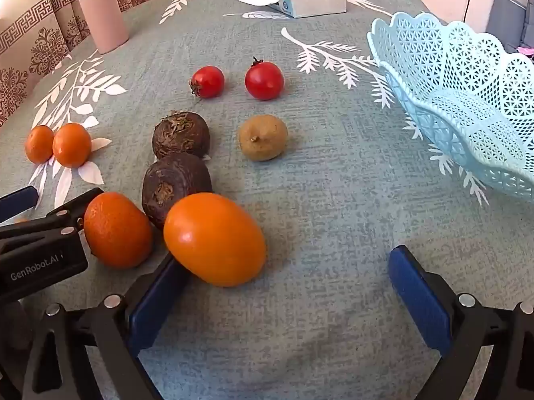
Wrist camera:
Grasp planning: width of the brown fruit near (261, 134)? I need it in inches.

1.1 inches

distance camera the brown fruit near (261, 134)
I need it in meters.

0.131 meters

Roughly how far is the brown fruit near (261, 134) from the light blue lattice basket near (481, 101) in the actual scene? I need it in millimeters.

213 millimeters

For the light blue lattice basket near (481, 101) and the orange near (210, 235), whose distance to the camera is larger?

The light blue lattice basket

